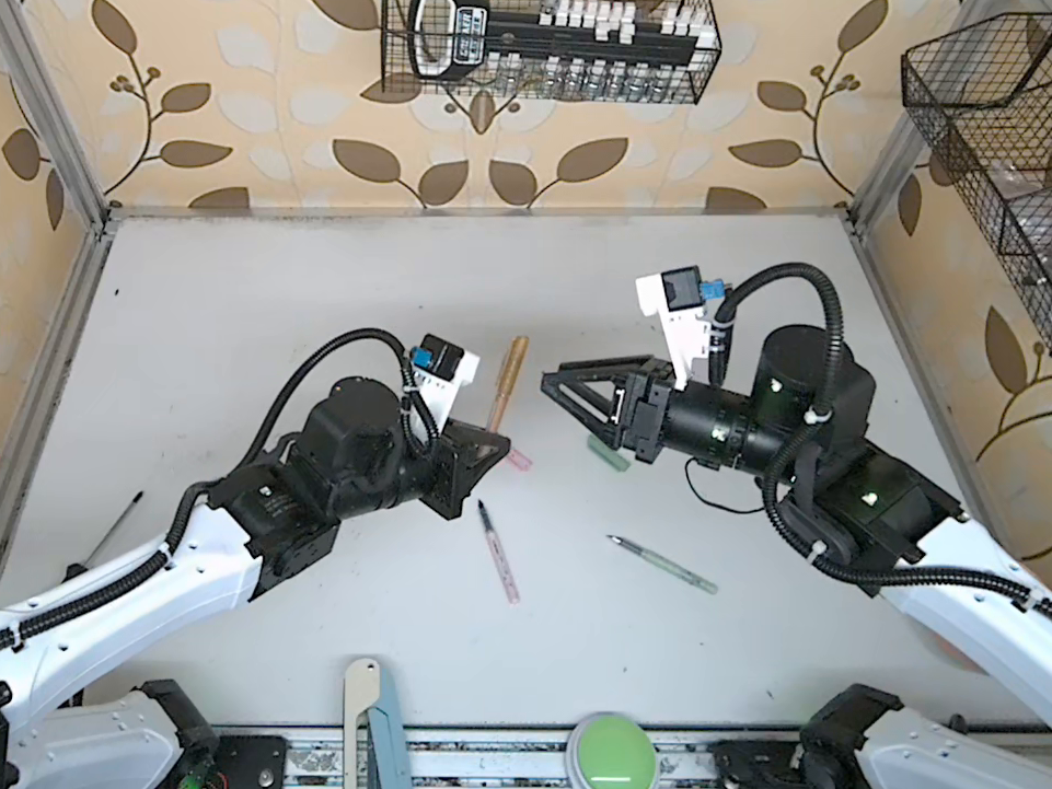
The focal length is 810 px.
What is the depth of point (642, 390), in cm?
59.7
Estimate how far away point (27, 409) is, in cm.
106.9
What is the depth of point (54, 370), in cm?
109.1
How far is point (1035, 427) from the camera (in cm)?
91.6
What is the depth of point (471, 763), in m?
0.767
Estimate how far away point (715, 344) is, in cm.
61.5
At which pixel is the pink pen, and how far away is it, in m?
(504, 568), 0.882 m
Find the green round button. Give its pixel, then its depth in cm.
(611, 761), 77.4 cm
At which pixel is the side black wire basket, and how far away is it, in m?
(1025, 123), 0.880 m
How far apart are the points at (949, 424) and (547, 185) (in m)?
0.624
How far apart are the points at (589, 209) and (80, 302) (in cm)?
76.8
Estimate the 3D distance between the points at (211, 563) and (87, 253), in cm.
84.8
